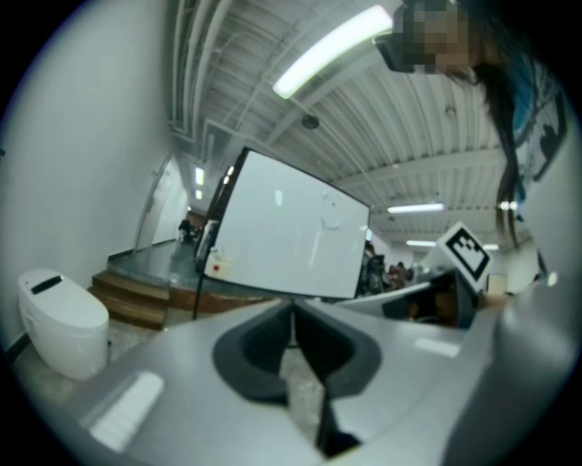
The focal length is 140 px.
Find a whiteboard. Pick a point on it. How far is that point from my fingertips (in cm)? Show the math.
Where the fingertips would meet: pixel (301, 295), depth ≈ 11.0 cm
Whiteboard: pixel (282, 237), depth ≈ 92.5 cm
Ahead = object depth - fingertip depth = 92.5 - 11.0 = 81.5 cm
Right of the fingertips ≈ -7.2 cm
Down from the fingertips ≈ -2.4 cm
Distance = sqrt(ahead^2 + right^2 + down^2) = sqrt(81.5^2 + (-7.2)^2 + (-2.4)^2) = 81.9 cm
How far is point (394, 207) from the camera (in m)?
2.76
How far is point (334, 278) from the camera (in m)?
1.06
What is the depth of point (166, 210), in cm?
296.6
